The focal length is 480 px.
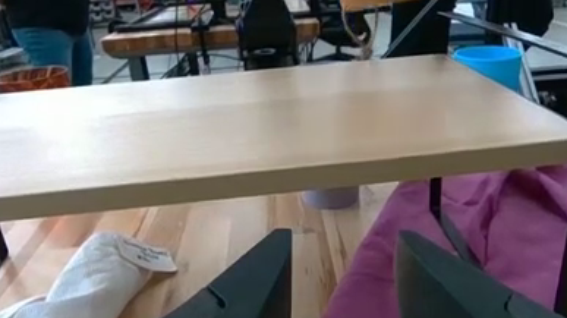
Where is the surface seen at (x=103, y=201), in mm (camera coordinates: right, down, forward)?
(-77, 18, 208)

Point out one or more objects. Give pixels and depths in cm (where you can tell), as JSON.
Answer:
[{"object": "cup", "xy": [333, 198]}, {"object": "plank", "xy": [202, 137], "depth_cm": 25.5}]

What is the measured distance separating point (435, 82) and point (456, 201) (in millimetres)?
170

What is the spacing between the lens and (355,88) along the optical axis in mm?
314

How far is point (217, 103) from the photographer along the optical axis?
1.009 ft

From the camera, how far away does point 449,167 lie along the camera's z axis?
0.680 feet

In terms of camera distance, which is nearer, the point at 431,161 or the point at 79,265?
the point at 431,161

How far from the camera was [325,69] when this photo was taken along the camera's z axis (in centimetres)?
37.0

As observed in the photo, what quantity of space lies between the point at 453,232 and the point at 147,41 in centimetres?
161.4

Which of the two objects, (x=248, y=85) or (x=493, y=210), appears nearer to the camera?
(x=248, y=85)

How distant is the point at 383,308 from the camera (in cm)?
32.0

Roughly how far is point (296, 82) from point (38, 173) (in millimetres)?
178

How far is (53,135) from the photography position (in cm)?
27.8

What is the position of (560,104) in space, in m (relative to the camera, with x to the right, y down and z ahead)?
(0.455, -0.089, 0.755)

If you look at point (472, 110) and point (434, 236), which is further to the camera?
point (434, 236)

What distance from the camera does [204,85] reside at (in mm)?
354

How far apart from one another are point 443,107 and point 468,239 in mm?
166

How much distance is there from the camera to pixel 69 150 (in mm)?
252
